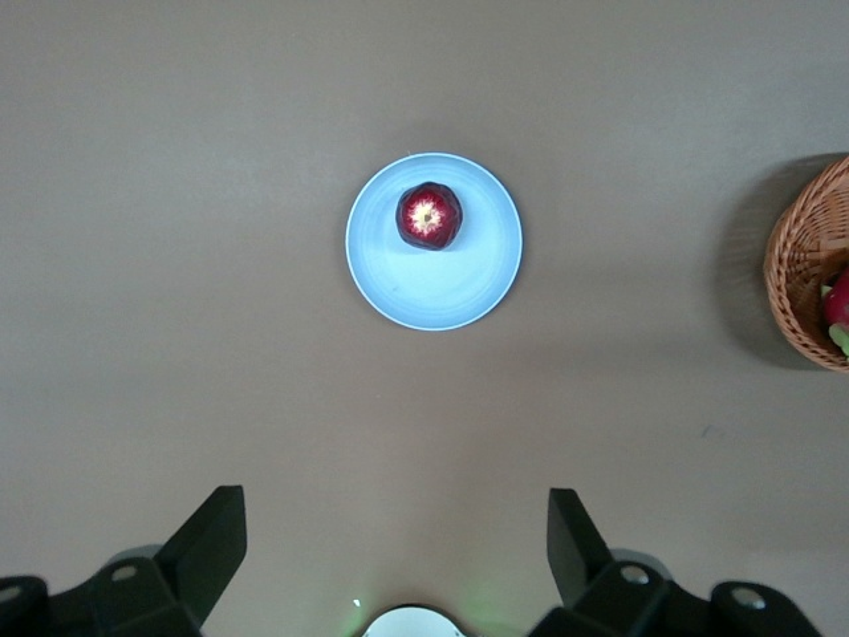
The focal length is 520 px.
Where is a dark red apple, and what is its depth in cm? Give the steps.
Location: (429, 215)
Edge pixels: (421, 247), (437, 183)
Span in pixels = sqrt((437 - 421)^2 + (247 - 183)^2) = 66 px
True span ≈ 6.7 cm
Distance from the camera = focal length * true span / span in pixels = 520 * 6.7 / 66 = 52.8 cm
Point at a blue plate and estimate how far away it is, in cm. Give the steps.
Location: (419, 288)
Edge pixels: (346, 241), (522, 241)
Span in pixels = 522 - 346 = 176 px
True span ≈ 19.9 cm
Distance from the camera = focal length * true span / span in pixels = 520 * 19.9 / 176 = 58.8 cm
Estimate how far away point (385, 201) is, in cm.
58.8
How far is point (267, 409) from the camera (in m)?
0.658
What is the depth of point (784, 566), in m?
0.681
